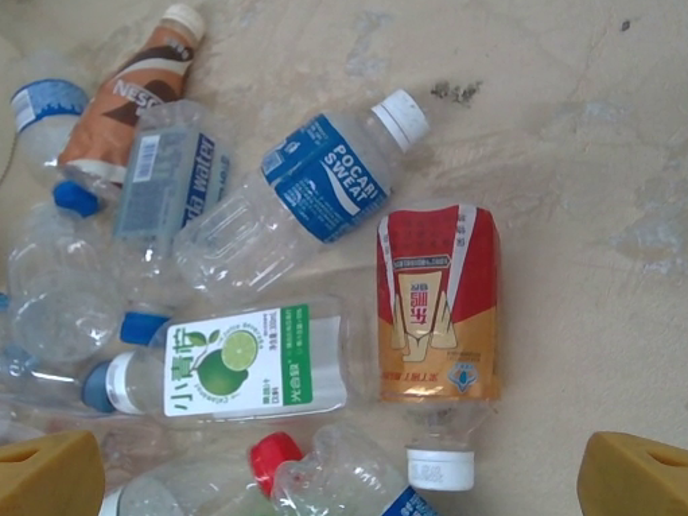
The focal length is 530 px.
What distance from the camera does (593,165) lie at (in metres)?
0.287

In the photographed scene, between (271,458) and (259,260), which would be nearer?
(271,458)

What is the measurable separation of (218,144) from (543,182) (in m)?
0.211

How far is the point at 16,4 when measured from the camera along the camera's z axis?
0.586 m

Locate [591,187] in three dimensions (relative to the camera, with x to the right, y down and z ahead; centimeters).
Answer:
(13.2, -3.7, 28.4)

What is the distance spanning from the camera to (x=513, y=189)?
0.986 feet

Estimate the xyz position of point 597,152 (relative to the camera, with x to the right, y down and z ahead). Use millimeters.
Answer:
(137, -57, 289)

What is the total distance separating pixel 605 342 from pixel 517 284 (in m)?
0.051

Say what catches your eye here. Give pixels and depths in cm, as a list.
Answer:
- blue Pocari Sweat bottle (319, 186): 28.1 cm
- red-and-gold bottle (436, 302): 23.7 cm
- lime-labelled bottle (232, 361): 28.9 cm

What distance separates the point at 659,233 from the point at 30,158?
1.435ft

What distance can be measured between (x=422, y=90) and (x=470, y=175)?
7.1cm

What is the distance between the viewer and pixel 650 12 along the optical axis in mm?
301

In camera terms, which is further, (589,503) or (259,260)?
(259,260)

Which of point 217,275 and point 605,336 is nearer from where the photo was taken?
point 605,336

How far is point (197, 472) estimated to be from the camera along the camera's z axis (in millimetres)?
290

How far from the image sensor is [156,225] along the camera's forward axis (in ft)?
1.068

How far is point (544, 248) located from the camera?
284mm

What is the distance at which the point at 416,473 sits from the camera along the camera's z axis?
236 millimetres
